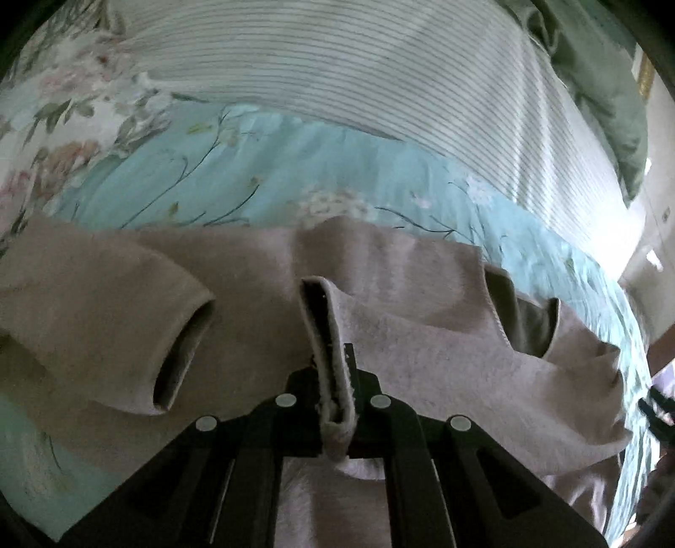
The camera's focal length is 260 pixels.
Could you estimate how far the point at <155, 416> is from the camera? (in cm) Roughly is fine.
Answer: 9 cm.
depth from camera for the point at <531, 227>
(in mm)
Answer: 345 mm.
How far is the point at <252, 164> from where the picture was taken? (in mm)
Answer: 219 mm.
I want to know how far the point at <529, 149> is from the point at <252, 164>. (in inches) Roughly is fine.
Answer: 16 in.
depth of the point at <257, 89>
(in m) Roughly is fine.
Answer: 0.26 m.
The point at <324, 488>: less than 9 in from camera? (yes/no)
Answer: Yes.
